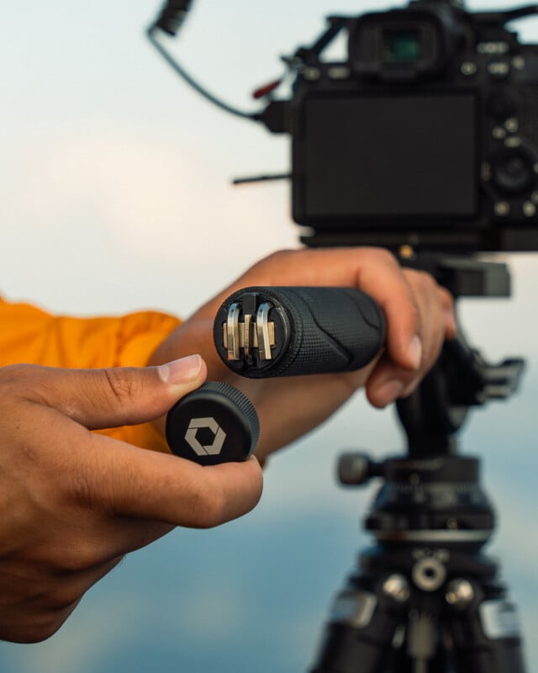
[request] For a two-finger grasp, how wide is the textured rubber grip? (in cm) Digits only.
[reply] 3.6
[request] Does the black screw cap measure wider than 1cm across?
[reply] yep
